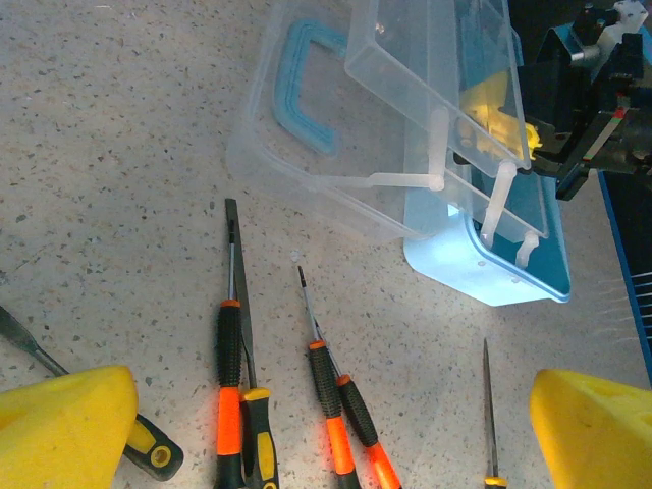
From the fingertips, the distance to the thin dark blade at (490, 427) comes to 12.0 inches.
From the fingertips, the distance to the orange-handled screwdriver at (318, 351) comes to 6.2 inches.
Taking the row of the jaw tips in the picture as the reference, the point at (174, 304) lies above it.
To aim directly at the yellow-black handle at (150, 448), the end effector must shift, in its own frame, down.
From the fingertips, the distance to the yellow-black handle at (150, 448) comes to 4.9 inches.
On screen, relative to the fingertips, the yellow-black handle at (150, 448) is lower.
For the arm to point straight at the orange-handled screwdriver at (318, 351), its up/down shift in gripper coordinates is 3.9 inches down.
